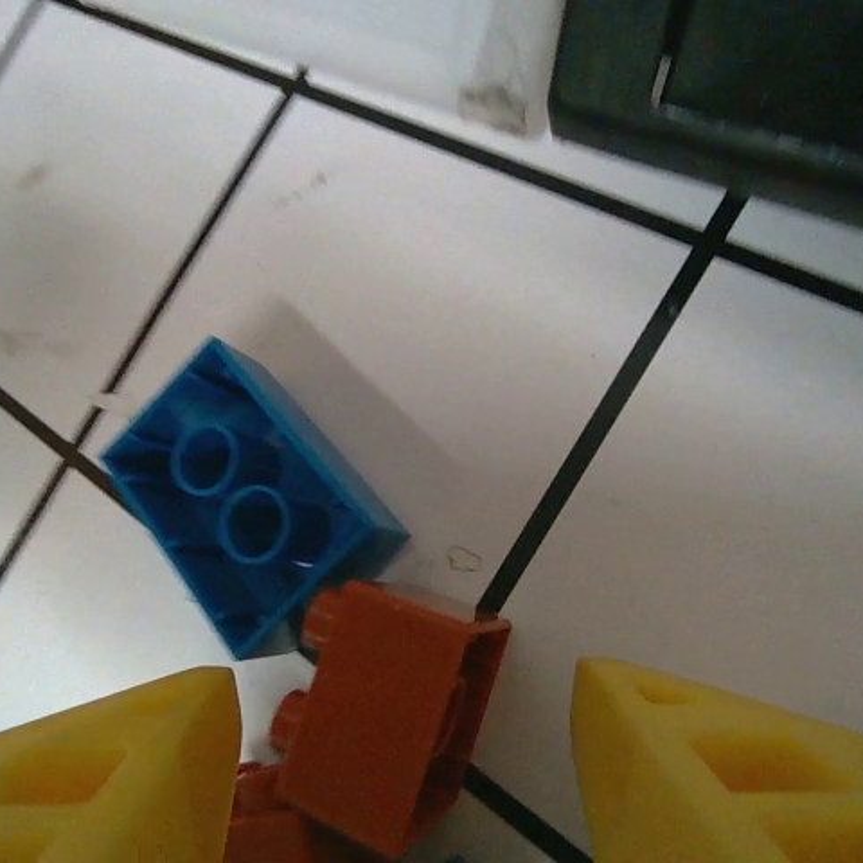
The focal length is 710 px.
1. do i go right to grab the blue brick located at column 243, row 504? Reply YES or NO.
NO
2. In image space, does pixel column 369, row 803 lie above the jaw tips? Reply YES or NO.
NO
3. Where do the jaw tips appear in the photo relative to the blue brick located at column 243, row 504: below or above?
below
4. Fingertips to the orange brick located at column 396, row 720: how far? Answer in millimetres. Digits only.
3
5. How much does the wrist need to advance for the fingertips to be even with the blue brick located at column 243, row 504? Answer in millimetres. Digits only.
36
